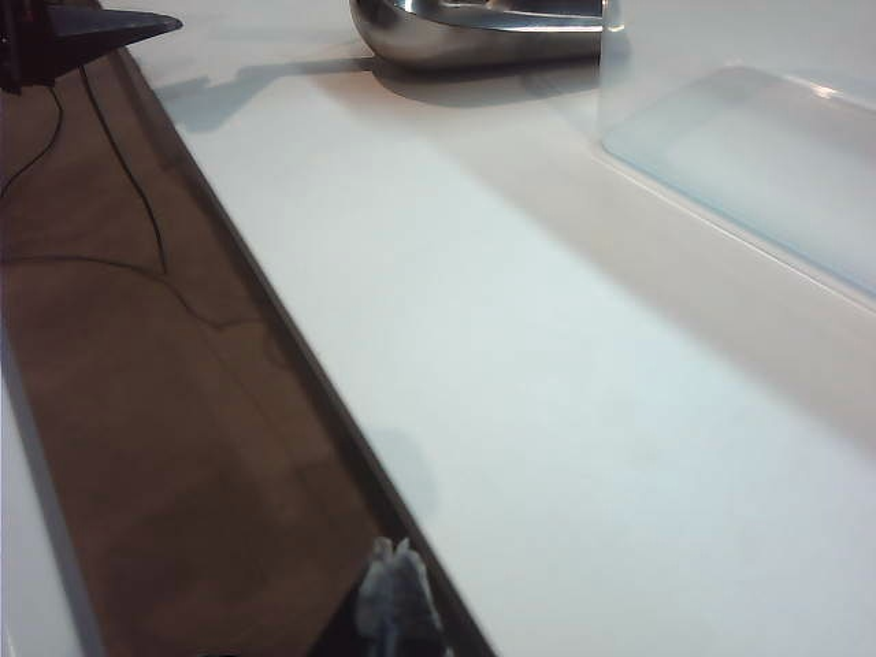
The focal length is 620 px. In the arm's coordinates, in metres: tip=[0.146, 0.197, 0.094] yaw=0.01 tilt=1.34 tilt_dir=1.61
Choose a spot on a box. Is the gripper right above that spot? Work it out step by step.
Box: at (767, 164)
Spot straight below the gripper: below the image
Error right in the image ≈ 0.143 m
Error up in the image ≈ 0.218 m
Image right, in the arm's axes = (cos(yaw), sin(yaw)) = (cos(0.01), sin(0.01)) = (1.000, 0.010)
Image up, in the arm's axes = (-sin(yaw), cos(yaw)) = (-0.010, 1.000)
Move = error right * image right + error up * image up = 0.143 * (1.000, 0.010) + 0.218 * (-0.010, 1.000) = (0.141, 0.219) m
Target = tip + move = (0.146, 0.197) + (0.141, 0.219) = (0.287, 0.416) m
Distance to move = sqrt(0.141^2 + 0.219^2) = 0.260 m
Lined up (within 0.02 m)? 0.260 >= 0.02, so no
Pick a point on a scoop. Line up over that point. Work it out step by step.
Scoop: at (479, 34)
Spot straight below the gripper: below the image
Error right in the image ≈ 0.015 m
Error up in the image ≈ 0.311 m
Image right, in the arm's axes = (cos(yaw), sin(yaw)) = (cos(0.01), sin(0.01)) = (1.000, 0.010)
Image up, in the arm's axes = (-sin(yaw), cos(yaw)) = (-0.010, 1.000)
Move = error right * image right + error up * image up = 0.015 * (1.000, 0.010) + 0.311 * (-0.010, 1.000) = (0.012, 0.311) m
Target = tip + move = (0.146, 0.197) + (0.012, 0.311) = (0.158, 0.508) m
Distance to move = sqrt(0.012^2 + 0.311^2) = 0.311 m
Lined up before the move (within 0.02 m)? 0.311 >= 0.02, so no
